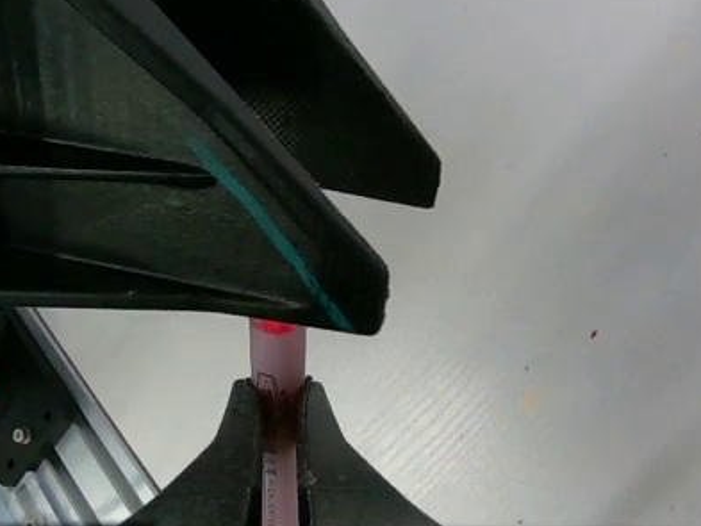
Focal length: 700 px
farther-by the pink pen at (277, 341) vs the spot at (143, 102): 24 millimeters
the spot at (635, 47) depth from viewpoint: 322 millimeters
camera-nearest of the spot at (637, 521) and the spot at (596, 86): The spot at (637, 521)
